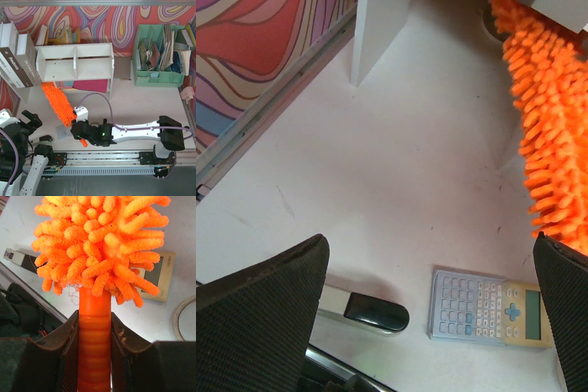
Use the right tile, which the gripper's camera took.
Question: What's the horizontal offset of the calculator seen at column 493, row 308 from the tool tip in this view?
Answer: Probably 7 cm right.

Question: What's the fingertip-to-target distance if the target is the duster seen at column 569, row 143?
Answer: The gap is 20 cm.

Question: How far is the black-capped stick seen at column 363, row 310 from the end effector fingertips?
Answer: 21 cm from the fingertips.

